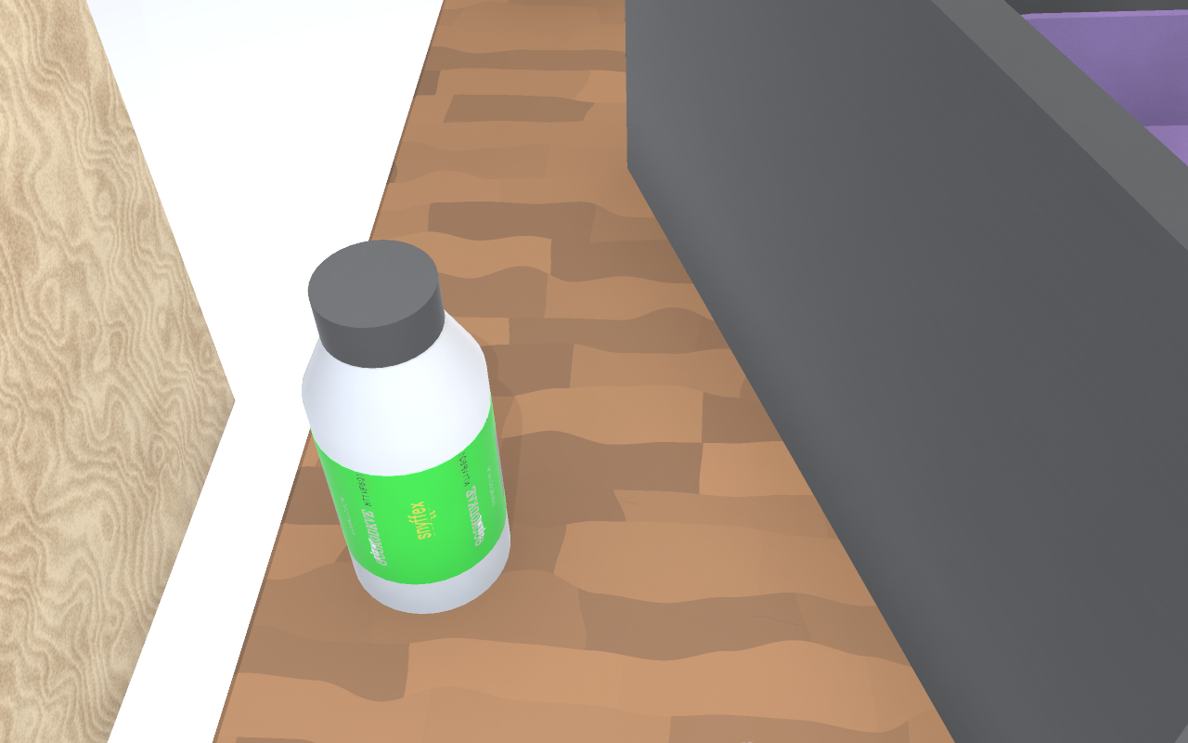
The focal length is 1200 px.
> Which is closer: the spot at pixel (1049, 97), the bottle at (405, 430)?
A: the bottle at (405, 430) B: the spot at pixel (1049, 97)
B
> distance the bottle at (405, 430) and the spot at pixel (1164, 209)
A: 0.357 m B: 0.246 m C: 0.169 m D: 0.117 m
C
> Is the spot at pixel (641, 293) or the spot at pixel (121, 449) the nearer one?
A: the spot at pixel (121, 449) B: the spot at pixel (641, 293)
B
